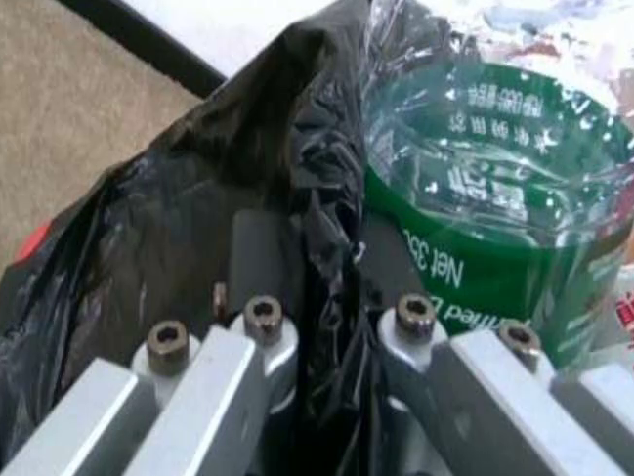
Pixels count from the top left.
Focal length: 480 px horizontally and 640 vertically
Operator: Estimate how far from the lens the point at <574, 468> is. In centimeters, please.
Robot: 6.6 centimeters
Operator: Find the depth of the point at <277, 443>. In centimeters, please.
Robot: 9.5 centimeters
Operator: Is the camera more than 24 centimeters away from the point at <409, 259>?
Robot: No
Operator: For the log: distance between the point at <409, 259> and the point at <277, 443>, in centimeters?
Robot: 4.2 centimeters
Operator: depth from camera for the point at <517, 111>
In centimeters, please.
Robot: 11.1 centimeters
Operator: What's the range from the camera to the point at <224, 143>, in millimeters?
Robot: 137 millimeters
